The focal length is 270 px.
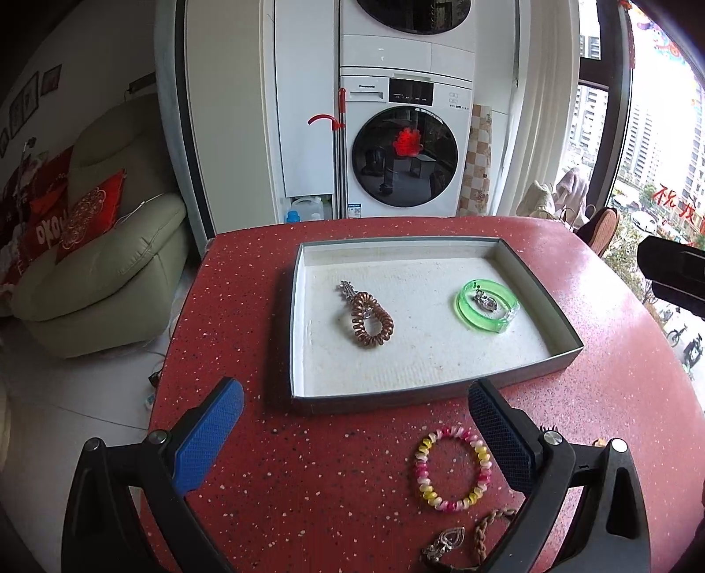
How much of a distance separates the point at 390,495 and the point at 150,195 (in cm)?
132.7

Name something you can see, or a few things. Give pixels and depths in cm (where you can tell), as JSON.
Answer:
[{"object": "brown coil hair tie", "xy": [370, 320]}, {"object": "grey tray", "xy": [547, 362], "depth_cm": 20.5}, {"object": "cream sofa", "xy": [102, 273]}, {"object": "green bangle", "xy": [485, 306]}, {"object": "pink-and-yellow coil bracelet", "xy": [452, 467]}, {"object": "washing machine", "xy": [408, 146], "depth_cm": 105.2}]

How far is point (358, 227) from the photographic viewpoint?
444 mm

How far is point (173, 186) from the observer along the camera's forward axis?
0.890 metres

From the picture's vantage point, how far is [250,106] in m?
0.648

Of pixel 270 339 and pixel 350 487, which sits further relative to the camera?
pixel 270 339

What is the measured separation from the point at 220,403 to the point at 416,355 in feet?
0.646

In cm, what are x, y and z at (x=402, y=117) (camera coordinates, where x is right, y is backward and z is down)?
(20.1, -95.9, -78.5)

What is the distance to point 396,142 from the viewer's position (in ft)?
3.402

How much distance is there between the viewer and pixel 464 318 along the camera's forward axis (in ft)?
0.941

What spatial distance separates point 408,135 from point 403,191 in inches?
11.09

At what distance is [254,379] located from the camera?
0.237m

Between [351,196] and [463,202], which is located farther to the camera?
[463,202]

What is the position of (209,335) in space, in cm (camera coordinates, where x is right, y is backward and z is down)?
(-16.4, -27.5, 3.8)

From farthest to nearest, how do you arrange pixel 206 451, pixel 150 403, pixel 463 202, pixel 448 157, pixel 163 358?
pixel 463 202 → pixel 448 157 → pixel 163 358 → pixel 150 403 → pixel 206 451

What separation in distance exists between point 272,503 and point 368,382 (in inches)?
5.22

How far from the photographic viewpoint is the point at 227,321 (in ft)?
0.954

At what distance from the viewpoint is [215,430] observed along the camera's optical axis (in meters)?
0.080
